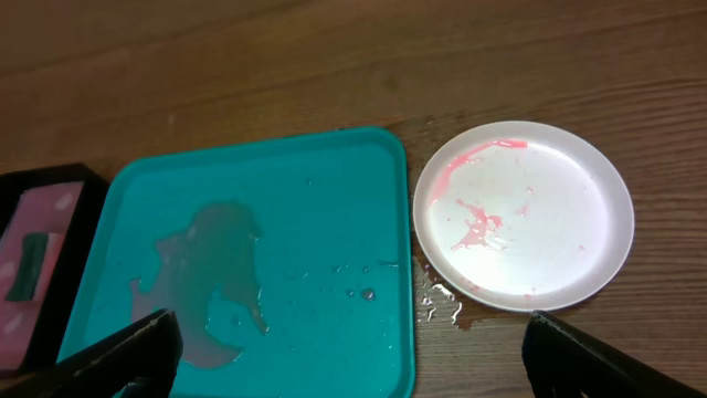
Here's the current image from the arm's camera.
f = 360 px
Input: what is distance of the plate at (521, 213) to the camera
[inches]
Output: 13.5 inches.
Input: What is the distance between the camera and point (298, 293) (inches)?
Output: Depth: 14.8 inches.
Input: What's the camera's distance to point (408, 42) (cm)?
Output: I'd say 47.4 centimetres.
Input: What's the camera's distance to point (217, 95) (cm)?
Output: Looks like 53.5 centimetres.
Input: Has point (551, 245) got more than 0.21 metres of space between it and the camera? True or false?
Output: True
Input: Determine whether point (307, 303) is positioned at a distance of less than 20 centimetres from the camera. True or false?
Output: False
